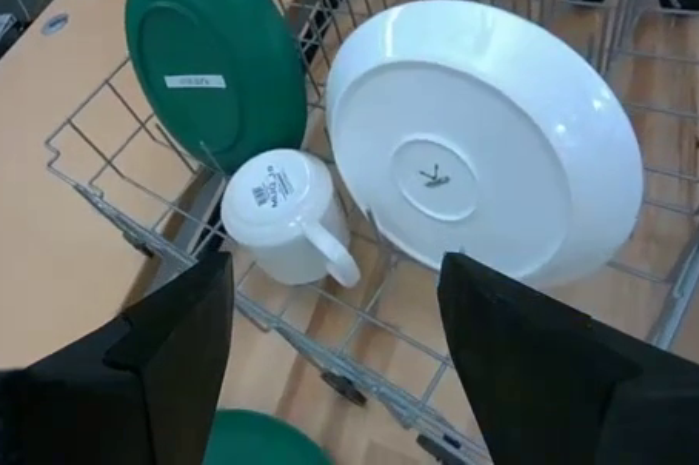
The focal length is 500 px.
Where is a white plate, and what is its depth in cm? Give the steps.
Pixel: (487, 150)
Opposite edges: (328, 113), (641, 167)
Apparent size = sqrt((641 - 328)^2 + (167 - 113)^2) = 318 px
True size: about 20.0 cm
Depth = focal length * true size / apparent size = 500 * 20.0 / 318 = 31.4 cm
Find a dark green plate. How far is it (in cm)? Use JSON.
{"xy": [210, 42], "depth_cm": 43.9}
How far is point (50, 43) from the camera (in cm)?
108.8
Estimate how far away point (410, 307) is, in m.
0.47
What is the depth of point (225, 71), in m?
0.44
